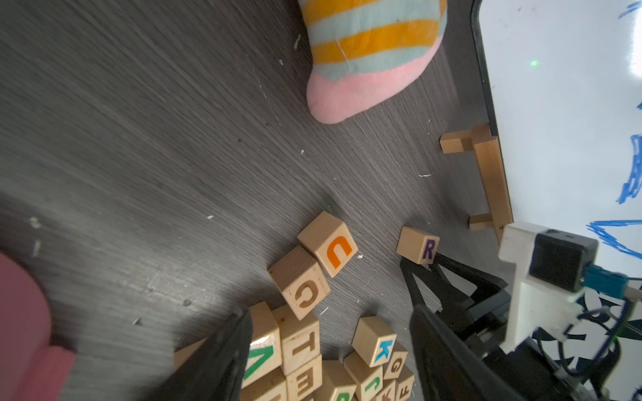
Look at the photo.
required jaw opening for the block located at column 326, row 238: 3.8 centimeters.
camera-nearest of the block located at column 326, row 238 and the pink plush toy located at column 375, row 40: The pink plush toy.
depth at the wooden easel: 22.0 centimeters.
